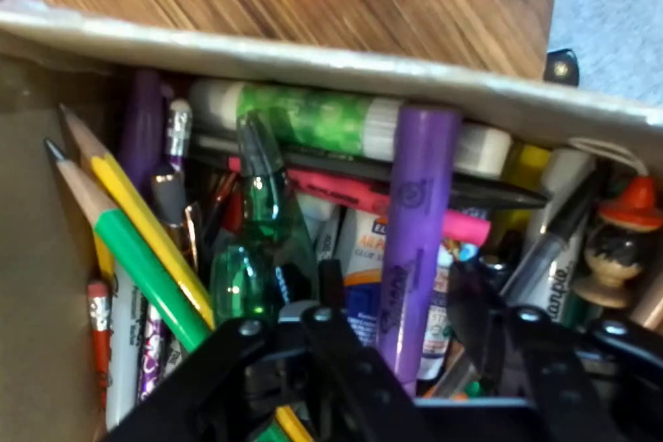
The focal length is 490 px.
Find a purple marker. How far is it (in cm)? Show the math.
Location: (424, 172)
Endpoints: (385, 246), (438, 254)
Apparent span = √((438 − 385)² + (254 − 246)²) = 54 px
Physical span ≈ 1.7 cm
Depth = focal length × physical span / apparent span = 490 × 1.7 / 54 = 15.4 cm
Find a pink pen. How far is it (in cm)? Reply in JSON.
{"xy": [338, 191], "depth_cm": 16.6}
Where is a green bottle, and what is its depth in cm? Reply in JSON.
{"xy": [265, 272], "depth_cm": 15.1}
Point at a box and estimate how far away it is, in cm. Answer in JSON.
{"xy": [12, 318], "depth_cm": 13.3}
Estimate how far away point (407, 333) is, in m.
0.16
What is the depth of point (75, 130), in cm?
14.0
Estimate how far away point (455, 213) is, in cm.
16.2
